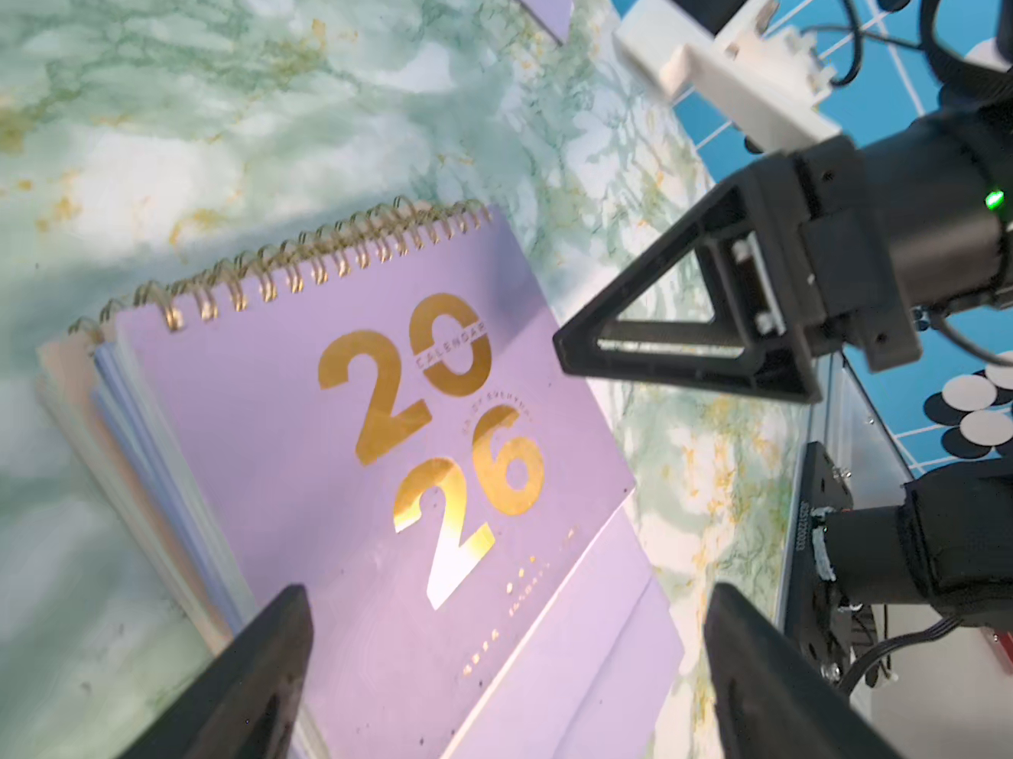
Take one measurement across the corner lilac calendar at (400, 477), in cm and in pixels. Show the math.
Physical size ≈ 14.3 cm
Opposite edges: (268, 260), (510, 658)
Size in pixels = √((510 − 268)² + (658 − 260)²) = 466 px
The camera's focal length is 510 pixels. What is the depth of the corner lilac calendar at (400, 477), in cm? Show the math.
Distance = focal length × physical size / size in pixels = 510 × 14.3 / 466 = 15.7 cm
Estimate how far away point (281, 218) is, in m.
0.20
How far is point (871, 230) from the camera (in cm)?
14.4
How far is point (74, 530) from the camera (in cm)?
13.4
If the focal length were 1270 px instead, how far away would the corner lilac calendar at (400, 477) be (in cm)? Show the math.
Distance = focal length × physical size / size in pixels = 1270 × 14.3 / 466 = 39.0 cm
